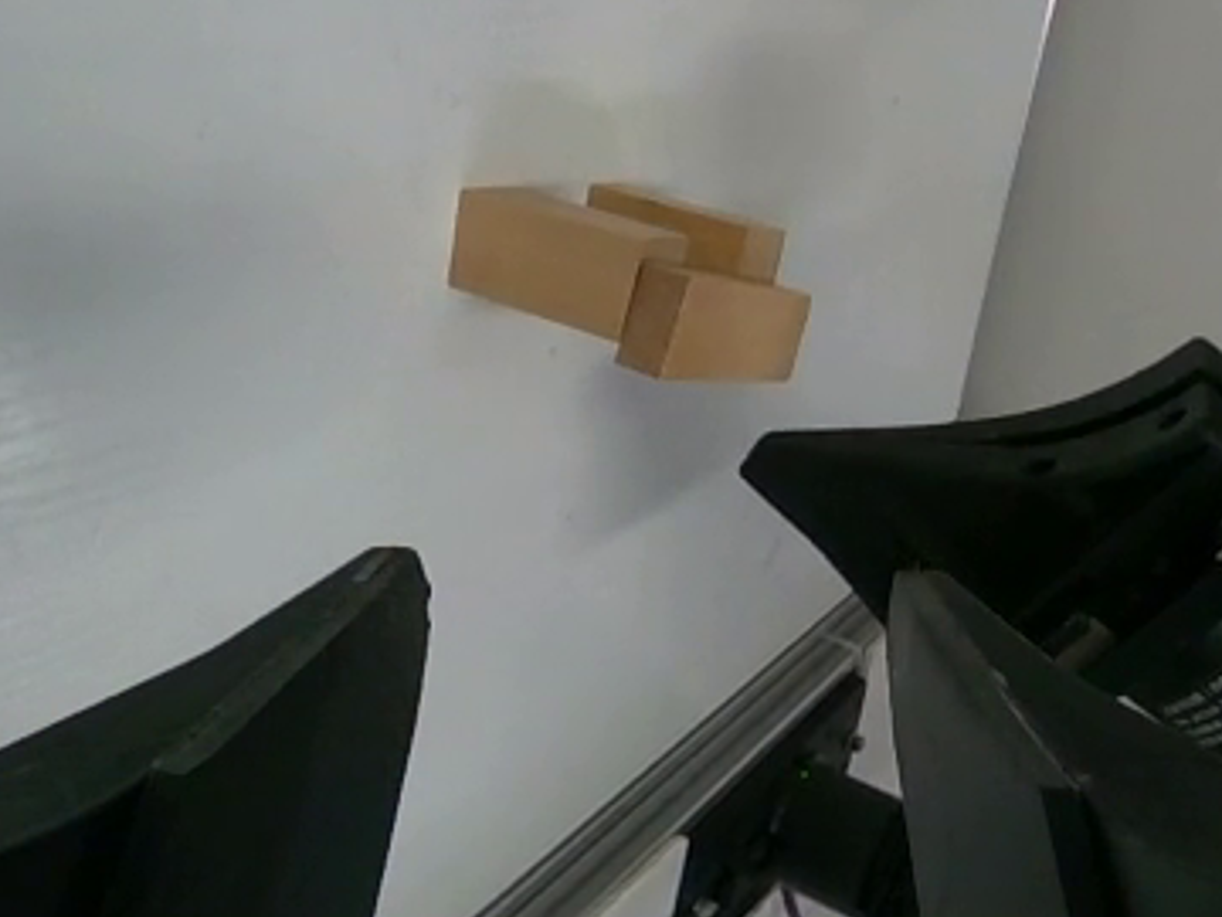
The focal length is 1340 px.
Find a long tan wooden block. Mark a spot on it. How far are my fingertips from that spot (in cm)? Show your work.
Where the fingertips would meet: pixel (648, 586), depth ≈ 14.9 cm
Long tan wooden block: pixel (738, 246), depth ≈ 34.8 cm
Ahead = object depth - fingertip depth = 34.8 - 14.9 = 19.9 cm
Right of the fingertips ≈ 1.5 cm
Down from the fingertips ≈ -6.6 cm
Distance = √(ahead² + right² + down²) = √(19.9² + 1.5² + (-6.6)²) = 21.0 cm
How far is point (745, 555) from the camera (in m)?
0.55
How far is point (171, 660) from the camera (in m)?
0.28
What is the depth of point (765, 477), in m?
0.35
